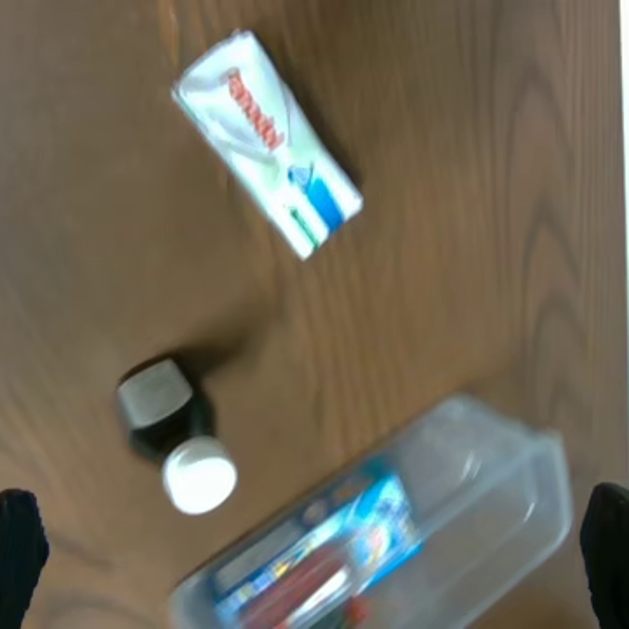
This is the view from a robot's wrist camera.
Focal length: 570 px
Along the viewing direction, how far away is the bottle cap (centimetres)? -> 27.2
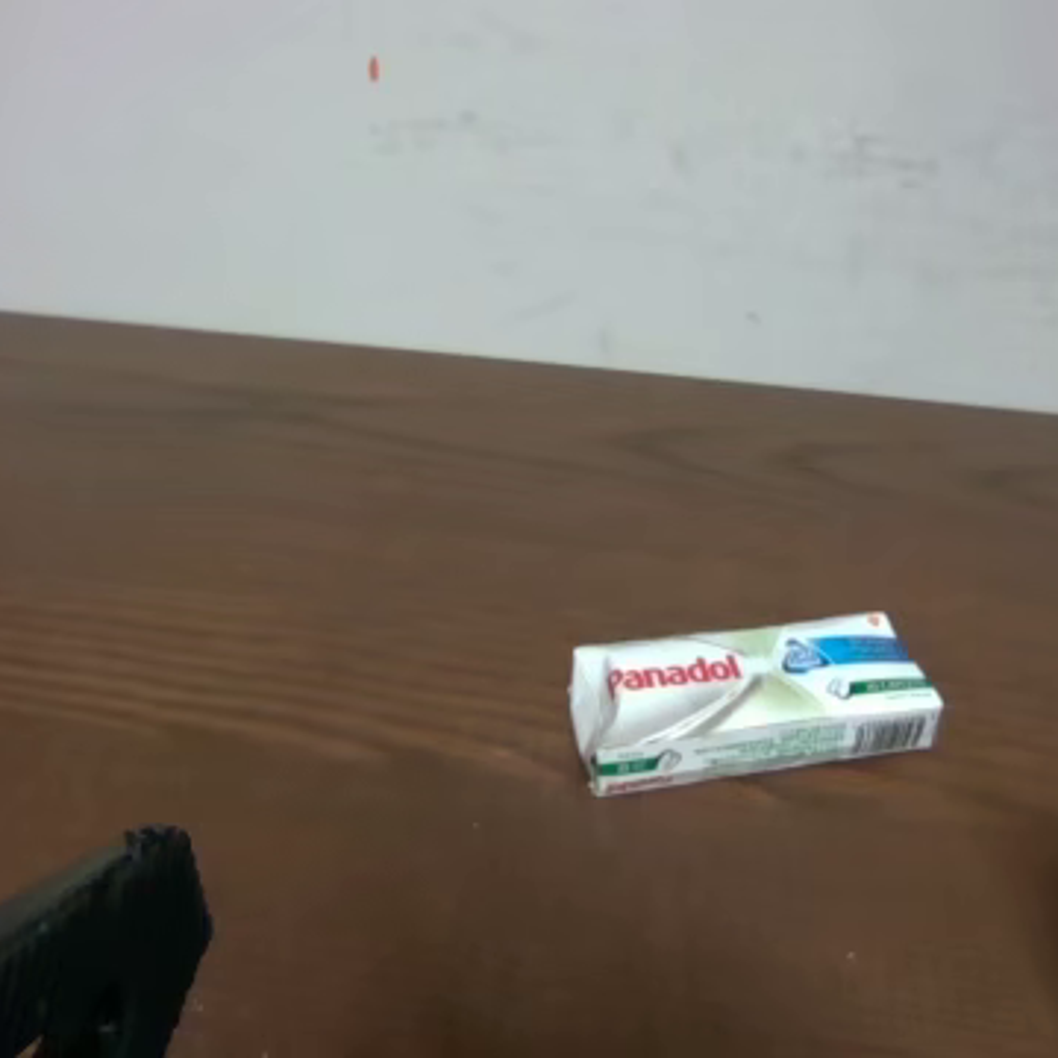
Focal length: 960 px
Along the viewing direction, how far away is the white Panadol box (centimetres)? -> 31.7
